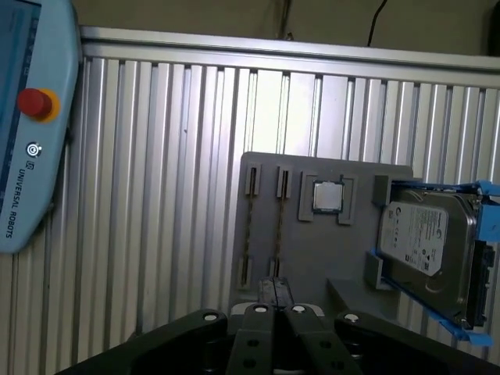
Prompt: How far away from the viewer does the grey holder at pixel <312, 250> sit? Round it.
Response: About 15 inches from the camera.

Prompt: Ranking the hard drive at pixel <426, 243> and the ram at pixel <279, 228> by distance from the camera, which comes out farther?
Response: I think the ram.

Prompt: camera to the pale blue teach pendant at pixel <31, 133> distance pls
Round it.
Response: The camera is 13 inches from the pale blue teach pendant at pixel <31, 133>.

